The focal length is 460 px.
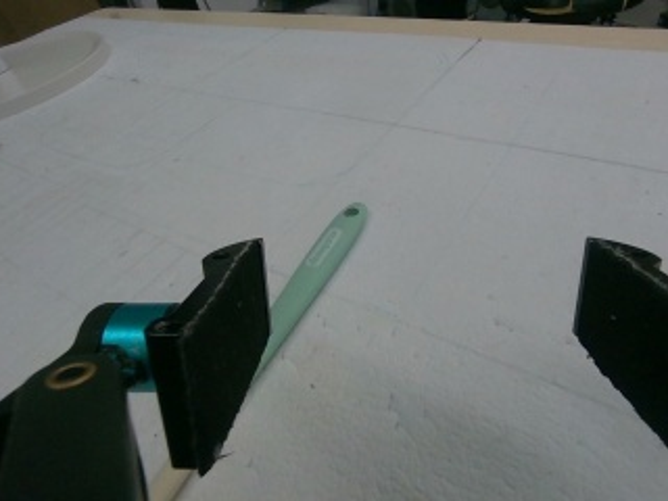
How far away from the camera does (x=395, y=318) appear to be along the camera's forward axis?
6.71 inches

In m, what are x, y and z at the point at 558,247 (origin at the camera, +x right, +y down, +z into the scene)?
(0.091, -0.001, 0.176)

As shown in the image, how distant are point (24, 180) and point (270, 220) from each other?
20.5 centimetres

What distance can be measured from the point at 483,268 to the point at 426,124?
0.392 ft

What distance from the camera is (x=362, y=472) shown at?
13.4cm

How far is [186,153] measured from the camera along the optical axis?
0.991 feet

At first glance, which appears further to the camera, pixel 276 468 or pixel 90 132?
pixel 90 132

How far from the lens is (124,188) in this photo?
0.942 feet

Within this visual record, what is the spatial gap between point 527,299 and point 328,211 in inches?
4.11

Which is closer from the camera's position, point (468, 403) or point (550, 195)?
point (468, 403)

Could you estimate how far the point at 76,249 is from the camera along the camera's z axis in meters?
0.252

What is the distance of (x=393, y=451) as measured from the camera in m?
0.136

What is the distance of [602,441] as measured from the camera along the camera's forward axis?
123 mm

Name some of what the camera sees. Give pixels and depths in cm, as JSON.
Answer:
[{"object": "brush", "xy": [314, 266], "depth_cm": 20.0}]

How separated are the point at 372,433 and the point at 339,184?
0.135 m

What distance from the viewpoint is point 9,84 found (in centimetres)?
45.6

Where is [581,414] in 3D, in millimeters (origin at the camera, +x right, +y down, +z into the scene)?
(74, 49, 129)

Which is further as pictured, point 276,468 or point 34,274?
point 34,274
